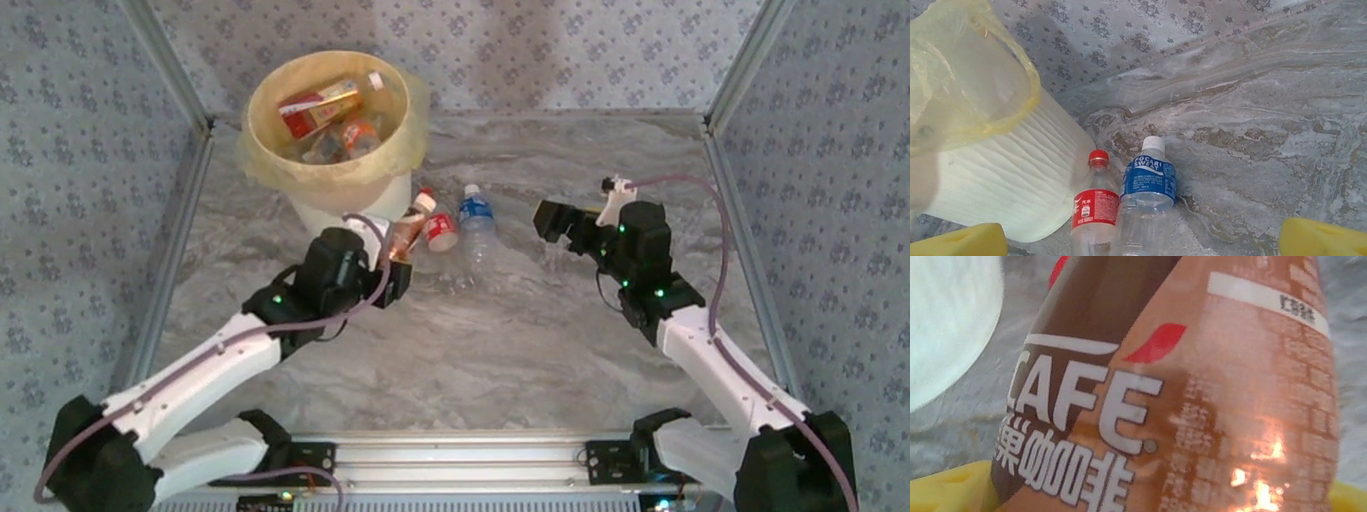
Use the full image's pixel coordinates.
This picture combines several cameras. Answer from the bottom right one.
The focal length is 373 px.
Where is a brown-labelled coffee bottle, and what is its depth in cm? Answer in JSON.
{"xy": [1196, 358], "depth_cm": 5.0}
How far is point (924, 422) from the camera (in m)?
0.255
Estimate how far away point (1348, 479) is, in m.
0.264
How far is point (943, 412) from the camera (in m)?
0.260
